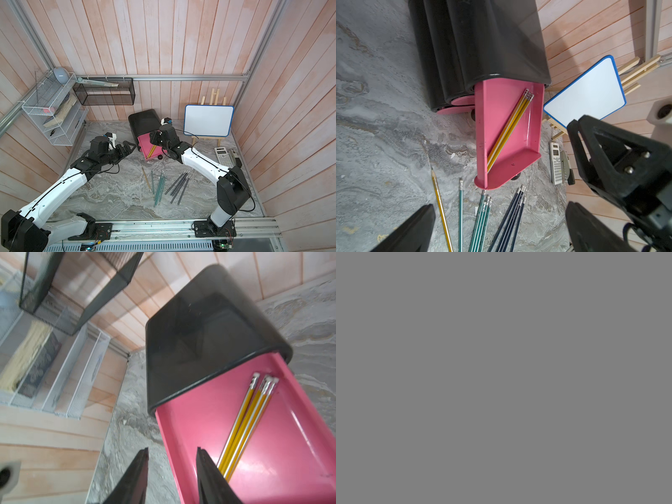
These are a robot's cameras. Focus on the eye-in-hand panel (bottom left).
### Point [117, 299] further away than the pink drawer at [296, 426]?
Yes

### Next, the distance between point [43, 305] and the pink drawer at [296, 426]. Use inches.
25.5 in

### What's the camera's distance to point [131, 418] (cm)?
54.0 cm

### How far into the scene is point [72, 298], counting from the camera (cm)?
49.9 cm

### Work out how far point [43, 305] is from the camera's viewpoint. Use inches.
17.3 in

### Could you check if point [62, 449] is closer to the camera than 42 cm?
No

